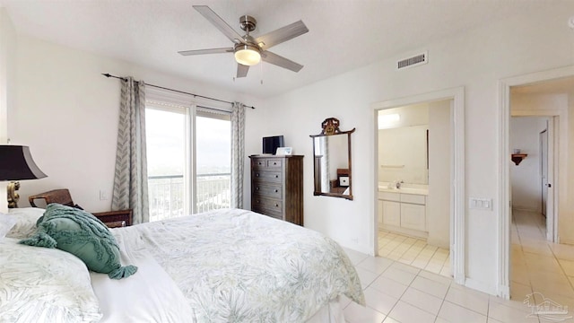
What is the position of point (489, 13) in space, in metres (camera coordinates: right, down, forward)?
(1.87, -1.36, 2.08)

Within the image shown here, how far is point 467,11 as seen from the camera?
6.69 ft

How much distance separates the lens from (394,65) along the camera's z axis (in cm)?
290

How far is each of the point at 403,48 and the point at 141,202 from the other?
3.88m

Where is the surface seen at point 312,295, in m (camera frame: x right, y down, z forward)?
(0.16, 0.85, 1.44)

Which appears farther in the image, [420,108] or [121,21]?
[420,108]

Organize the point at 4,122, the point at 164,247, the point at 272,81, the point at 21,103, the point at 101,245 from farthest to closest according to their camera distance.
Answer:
the point at 272,81 > the point at 21,103 > the point at 4,122 > the point at 164,247 > the point at 101,245

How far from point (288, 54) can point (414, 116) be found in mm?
2702

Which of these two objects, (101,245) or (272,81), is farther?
(272,81)

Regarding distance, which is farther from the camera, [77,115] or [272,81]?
[272,81]

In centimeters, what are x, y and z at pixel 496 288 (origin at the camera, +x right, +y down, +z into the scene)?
(205, 124, 221)

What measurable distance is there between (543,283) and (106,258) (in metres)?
3.96

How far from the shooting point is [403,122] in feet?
13.8

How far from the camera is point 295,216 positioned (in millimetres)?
3953

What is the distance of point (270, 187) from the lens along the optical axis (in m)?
3.98

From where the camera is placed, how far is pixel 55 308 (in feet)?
2.41

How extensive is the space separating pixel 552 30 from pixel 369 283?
9.49 ft

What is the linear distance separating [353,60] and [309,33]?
0.93 meters

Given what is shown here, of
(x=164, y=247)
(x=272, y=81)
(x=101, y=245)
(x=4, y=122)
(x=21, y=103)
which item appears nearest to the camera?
(x=101, y=245)

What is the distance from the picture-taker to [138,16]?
208cm

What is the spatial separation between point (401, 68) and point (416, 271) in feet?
8.24

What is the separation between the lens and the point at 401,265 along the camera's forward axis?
9.54ft

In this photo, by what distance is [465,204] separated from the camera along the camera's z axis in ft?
7.87
